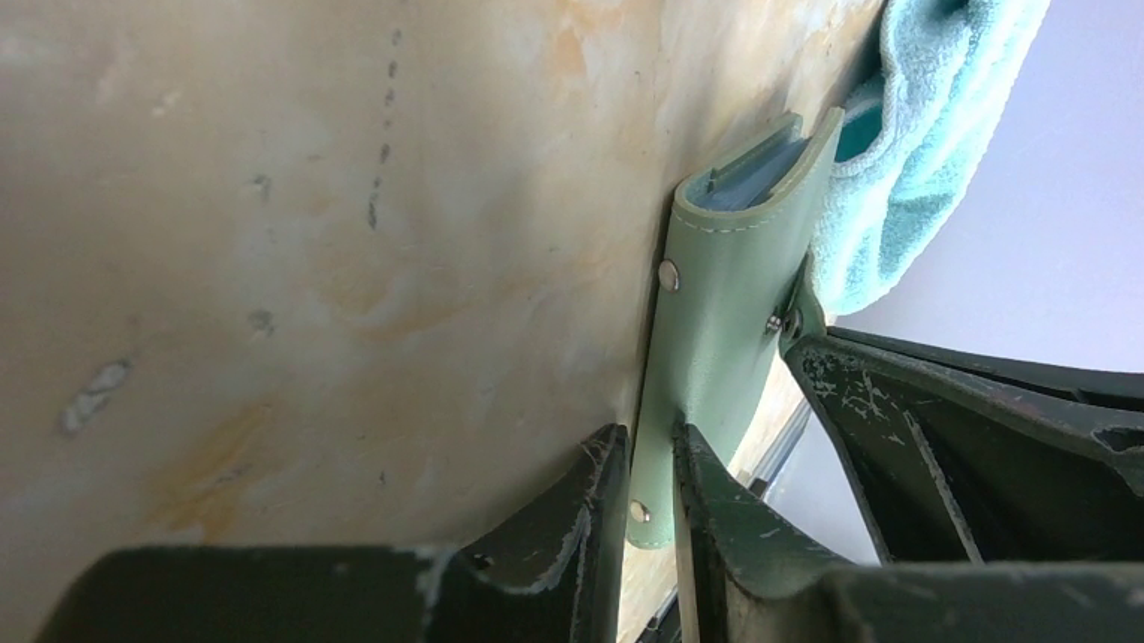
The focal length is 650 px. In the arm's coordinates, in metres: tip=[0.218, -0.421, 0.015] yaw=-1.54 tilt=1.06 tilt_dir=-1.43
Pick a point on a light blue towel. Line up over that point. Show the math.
Light blue towel: at (921, 112)
Where the gripper would land: (631, 430)
Error right in the picture ~ 0.154 m
Error up in the picture ~ 0.023 m
Picture right, in the arm's axes = (cos(yaw), sin(yaw)) = (cos(-1.54), sin(-1.54)) = (0.031, -1.000)
Picture up, in the arm's axes = (-sin(yaw), cos(yaw)) = (1.000, 0.031)
Move = error right * picture right + error up * picture up = 0.154 * (0.031, -1.000) + 0.023 * (1.000, 0.031) = (0.028, -0.153) m
Goal = tip + move = (0.218, -0.421) + (0.028, -0.153) = (0.246, -0.574) m
Distance to move = sqrt(0.028**2 + (-0.153)**2) = 0.156 m
Lined up to begin with (within 0.02 m)? 0.156 >= 0.02, so no
